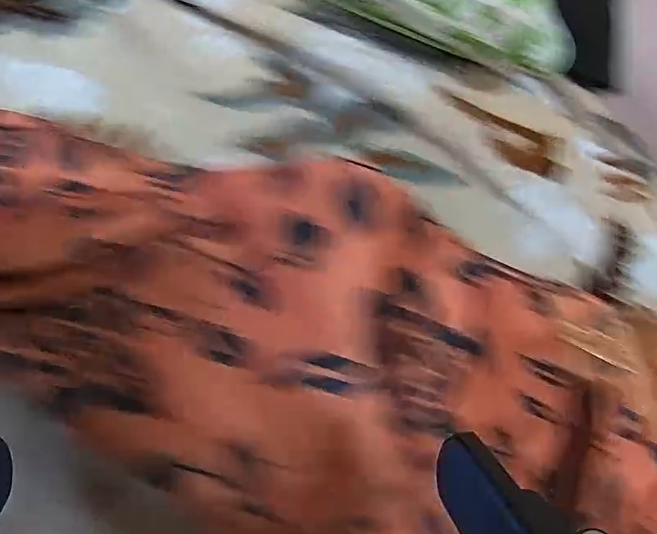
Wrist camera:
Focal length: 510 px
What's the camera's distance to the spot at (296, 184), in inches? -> 7.9 in
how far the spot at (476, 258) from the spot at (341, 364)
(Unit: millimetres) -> 86 mm
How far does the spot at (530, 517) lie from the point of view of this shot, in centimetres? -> 8.0 cm
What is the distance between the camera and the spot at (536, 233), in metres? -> 0.312 m
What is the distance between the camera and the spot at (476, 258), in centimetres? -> 21.3 cm
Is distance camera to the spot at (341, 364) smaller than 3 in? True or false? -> false
